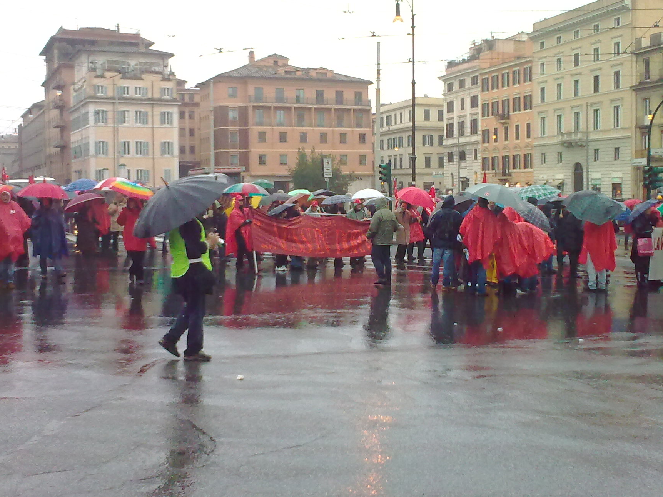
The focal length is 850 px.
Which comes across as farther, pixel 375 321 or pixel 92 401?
pixel 375 321

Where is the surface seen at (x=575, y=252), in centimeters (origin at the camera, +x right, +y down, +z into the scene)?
(493, 9, 1726)

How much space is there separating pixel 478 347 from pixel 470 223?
16.1 feet

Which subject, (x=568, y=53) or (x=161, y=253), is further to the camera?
(x=568, y=53)

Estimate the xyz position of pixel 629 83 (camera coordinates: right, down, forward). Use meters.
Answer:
(23.39, -12.95, 66.71)

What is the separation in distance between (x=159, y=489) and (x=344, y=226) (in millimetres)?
14317

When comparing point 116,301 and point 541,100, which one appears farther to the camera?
point 541,100

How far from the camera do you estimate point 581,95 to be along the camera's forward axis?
72710 mm

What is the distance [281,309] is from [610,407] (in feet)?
21.0

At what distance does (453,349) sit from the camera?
9.49m

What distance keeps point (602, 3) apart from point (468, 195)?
5998cm

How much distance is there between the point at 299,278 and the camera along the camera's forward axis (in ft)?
56.0

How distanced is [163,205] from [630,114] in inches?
2539

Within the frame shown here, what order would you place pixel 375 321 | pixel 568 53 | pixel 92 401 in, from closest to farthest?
pixel 92 401, pixel 375 321, pixel 568 53

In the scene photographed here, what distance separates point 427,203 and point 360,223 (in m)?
1.91

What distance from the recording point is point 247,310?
12.5 metres

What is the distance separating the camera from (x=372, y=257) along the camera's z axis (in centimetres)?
1516

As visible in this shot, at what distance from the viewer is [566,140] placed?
241ft

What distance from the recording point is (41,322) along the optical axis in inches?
441

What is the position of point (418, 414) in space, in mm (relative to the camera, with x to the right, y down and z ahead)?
(678, 1285, 6642)

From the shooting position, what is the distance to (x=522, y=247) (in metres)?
14.1

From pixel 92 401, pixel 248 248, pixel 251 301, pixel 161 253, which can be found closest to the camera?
pixel 92 401

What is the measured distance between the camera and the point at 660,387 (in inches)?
301
